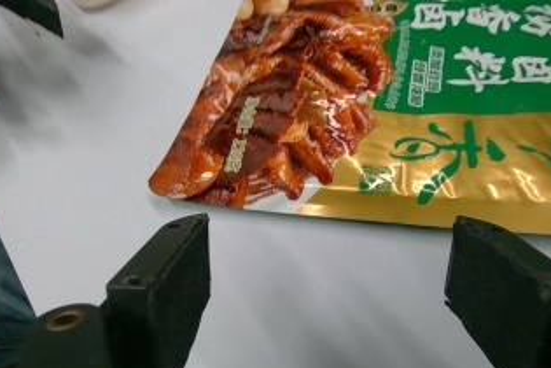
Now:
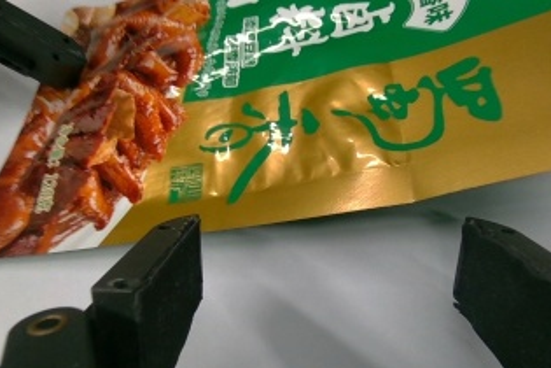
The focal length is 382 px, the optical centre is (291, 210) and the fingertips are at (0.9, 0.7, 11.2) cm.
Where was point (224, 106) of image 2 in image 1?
[412, 121]
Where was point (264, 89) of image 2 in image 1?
[449, 114]
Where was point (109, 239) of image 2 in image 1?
[303, 209]
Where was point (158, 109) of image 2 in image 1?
[349, 109]
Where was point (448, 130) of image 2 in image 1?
out of view
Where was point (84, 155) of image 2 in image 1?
[275, 130]
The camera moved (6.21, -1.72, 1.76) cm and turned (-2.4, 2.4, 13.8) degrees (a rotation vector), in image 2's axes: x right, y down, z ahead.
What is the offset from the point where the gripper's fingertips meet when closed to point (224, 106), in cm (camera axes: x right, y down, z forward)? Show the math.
Same point in image 1: (412, 121)
Lens distortion: small
With the camera's turn undone = (412, 121) rotated by (2.4, -2.4, -13.8) degrees = (370, 81)
Disparity in x = 370 − 224 = 146 px
Pixels from centre = 370 − 291 = 79 px
Depth = (focal length × move right − pixels from centre × move ahead) ÷ disparity = (382 × 6.21 − 79 × 1.76) ÷ 146 = (2372.22 − 139.04) ÷ 146 = 2233.18 ÷ 146 = 15.3 cm
Right of the camera = (x − centre x) × depth ÷ focal length = (224 − 291) × 15.3 ÷ 382 = -2.7 cm
Down from the camera = (y − centre y) × depth ÷ focal length = (106 − 210) × 15.3 ÷ 382 = -4.2 cm
From the fingertips = (right, down, depth) − fingertips = (-2.7, -4.2, 15.3) − (0.9, 0.7, 11.2) = (-3.6, -4.9, 4.1) cm
Between the fingers? no
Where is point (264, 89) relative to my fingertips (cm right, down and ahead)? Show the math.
Same point in image 1: (449, 114)
Lens distortion: small
With the camera's turn undone = (449, 114) rotated by (2.4, -2.4, -13.8) degrees = (404, 65)
Disparity in x = 404 − 264 = 140 px
Pixels from centre = 404 − 291 = 113 px
Depth = (focal length × move right − pixels from centre × move ahead) ÷ disparity = (382 × 6.21 − 113 × 1.76) ÷ 140 = (2372.22 − 198.88) ÷ 140 = 2173.34 ÷ 140 = 15.5 cm
Right of the camera = (x − centre x) × depth ÷ focal length = (264 − 291) × 15.5 ÷ 382 = -1.1 cm
Down from the camera = (y − centre y) × depth ÷ focal length = (89 − 210) × 15.5 ÷ 382 = -4.9 cm
From the fingertips = (right, down, depth) − fingertips = (-1.1, -4.9, 15.5) − (0.9, 0.7, 11.2) = (-2.0, -5.6, 4.3) cm
Between the fingers? no
